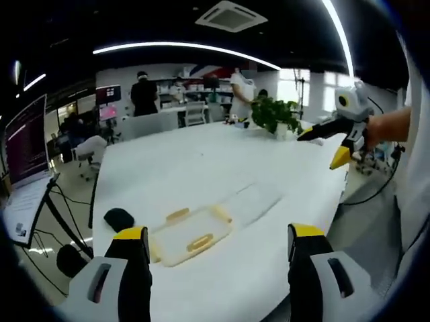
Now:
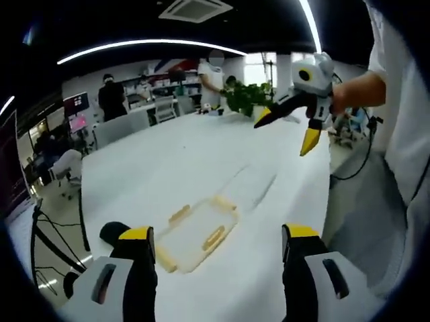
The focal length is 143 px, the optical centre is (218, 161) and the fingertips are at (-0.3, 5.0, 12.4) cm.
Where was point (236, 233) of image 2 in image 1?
[224, 244]
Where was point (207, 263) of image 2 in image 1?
[191, 262]
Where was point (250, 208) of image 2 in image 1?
[247, 223]
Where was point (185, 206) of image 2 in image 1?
[185, 209]
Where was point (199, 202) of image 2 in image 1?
[200, 208]
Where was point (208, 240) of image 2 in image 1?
[194, 243]
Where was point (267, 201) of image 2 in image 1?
[264, 220]
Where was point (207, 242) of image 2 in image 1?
[192, 245]
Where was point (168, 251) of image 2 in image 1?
[157, 243]
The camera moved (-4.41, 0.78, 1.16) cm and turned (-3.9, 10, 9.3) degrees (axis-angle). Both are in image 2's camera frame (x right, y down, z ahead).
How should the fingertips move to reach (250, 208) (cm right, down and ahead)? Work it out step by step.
Match in image 1: (247, 223)
Lens distortion: small
Corrected for the turn = (247, 223) rotated by (3.9, -10, -9.3) degrees = (230, 207)
Shift in x = 230 - 250 = -20 px
Pixels from centre = 230 - 218 = 12 px
Depth = (focal length * move right - pixels from centre * move ahead) / shift = (143 * (-4.41) - 12 * 1.16) / (-20) = (-630.63 - 13.92) / (-20) = -644.55 / (-20) = 32.2 cm
Right of the camera: about 7.7 cm
Down from the camera: about 11.2 cm
From the fingertips = (right, down, depth) - fingertips = (7.7, 11.2, 32.2) - (-0.3, 5.0, 12.4) = (8.0, 6.2, 19.8) cm
Would closing now pinch that exact spot? no
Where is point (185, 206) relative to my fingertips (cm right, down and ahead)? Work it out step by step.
Match in image 1: (185, 209)
Lens distortion: small
Corrected for the turn = (185, 209) rotated by (3.9, -10, -9.3) degrees = (166, 207)
Shift in x = 166 - 185 = -19 px
Pixels from centre = 166 - 218 = -52 px
Depth = (focal length * move right - pixels from centre * move ahead) / shift = (143 * (-4.41) - (-52) * 1.16) / (-19) = (-630.63 - (-60.32)) / (-19) = -570.31 / (-19) = 30.0 cm
Right of the camera: about -7.3 cm
Down from the camera: about 10.2 cm
From the fingertips = (right, down, depth) - fingertips = (-7.3, 10.2, 30.0) - (-0.3, 5.0, 12.4) = (-7.0, 5.2, 17.6) cm
Would closing now pinch that exact spot? no
